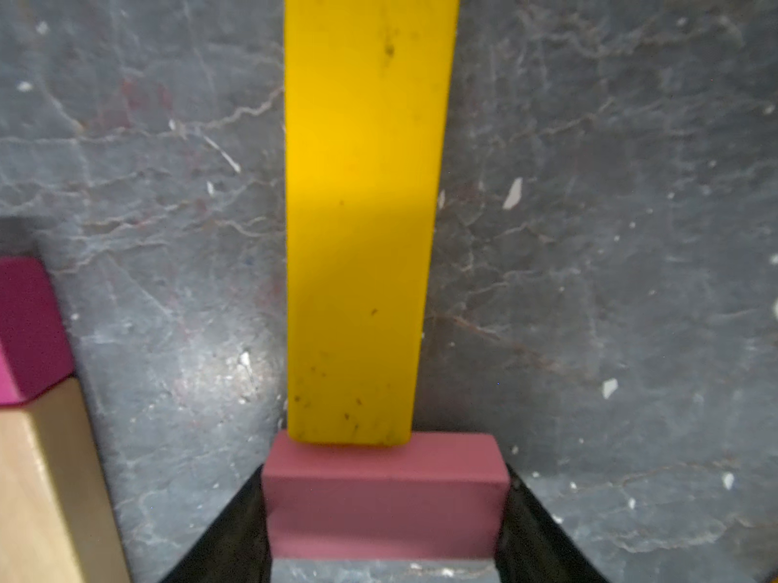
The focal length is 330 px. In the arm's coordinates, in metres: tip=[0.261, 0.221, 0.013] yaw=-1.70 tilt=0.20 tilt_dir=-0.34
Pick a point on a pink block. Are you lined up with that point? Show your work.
Pink block: pixel (385, 505)
Going straight down, the gripper lands at: (394, 478)
Error right in the image ≈ -0.003 m
Error up in the image ≈ 0.007 m, after correcting for the viewing angle (in raw pixels, the point is below the landing spot)
Image right, in the arm's axes = (cos(yaw), sin(yaw)) = (cos(-1.70), sin(-1.70)) = (-0.129, -0.992)
Image up, in the arm's axes = (-sin(yaw), cos(yaw)) = (0.992, -0.129)
Move = error right × image right + error up × image up = -0.003 × (-0.129, -0.992) + 0.007 × (0.992, -0.129) = (0.007, 0.002) m
Goal = tip + move = (0.261, 0.221) + (0.007, 0.002) = (0.268, 0.223) m
Length of the move = √(0.007² + 0.002²) = 0.007 m
Lined up (within 0.02 m)? 0.007 < 0.02, so yes
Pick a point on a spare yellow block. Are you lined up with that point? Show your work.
Spare yellow block: pixel (359, 226)
Going straight down, the gripper lands at: (394, 478)
Error right in the image ≈ -0.008 m
Error up in the image ≈ 0.069 m
Image right, in the arm's axes = (cos(yaw), sin(yaw)) = (cos(-1.70), sin(-1.70)) = (-0.129, -0.992)
Image up, in the arm's axes = (-sin(yaw), cos(yaw)) = (0.992, -0.129)
Move = error right × image right + error up × image up = -0.008 × (-0.129, -0.992) + 0.069 × (0.992, -0.129) = (0.069, -0.001) m
Goal = tip + move = (0.261, 0.221) + (0.069, -0.001) = (0.330, 0.220) m
Length of the move = √(0.069² + (-0.001)²) = 0.069 m
Lined up (within 0.02 m)? 0.069 ≥ 0.02, so no
